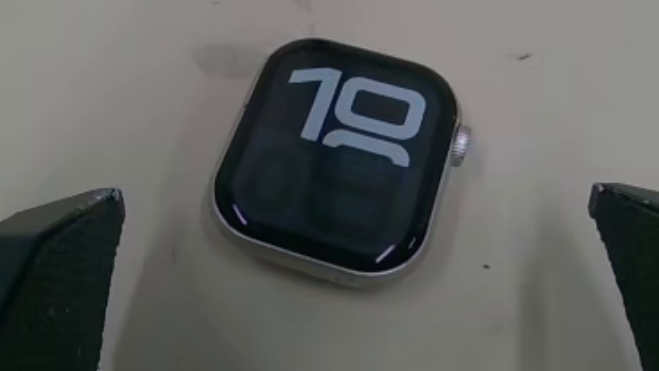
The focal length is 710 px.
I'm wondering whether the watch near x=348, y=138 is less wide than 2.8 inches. yes
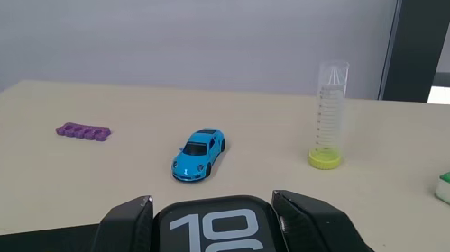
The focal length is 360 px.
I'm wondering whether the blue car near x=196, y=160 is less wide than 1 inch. no
